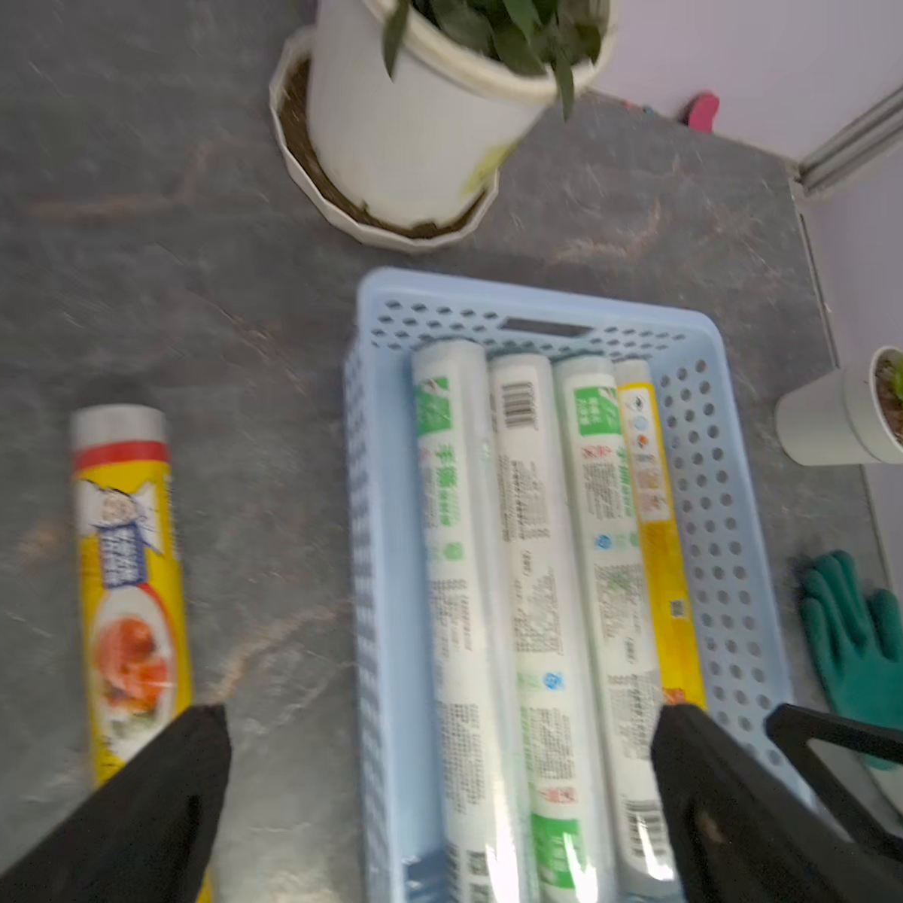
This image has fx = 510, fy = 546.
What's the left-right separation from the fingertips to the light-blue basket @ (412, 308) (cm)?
left by 0.8
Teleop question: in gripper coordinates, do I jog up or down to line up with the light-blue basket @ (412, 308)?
up
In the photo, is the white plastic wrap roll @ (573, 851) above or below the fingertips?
below
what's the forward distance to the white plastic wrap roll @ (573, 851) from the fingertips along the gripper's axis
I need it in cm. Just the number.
8.4
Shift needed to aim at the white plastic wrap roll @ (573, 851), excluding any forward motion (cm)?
right by 7.6, then down by 20.9
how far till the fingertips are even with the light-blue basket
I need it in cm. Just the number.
21.8
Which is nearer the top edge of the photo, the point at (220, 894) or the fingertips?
the fingertips
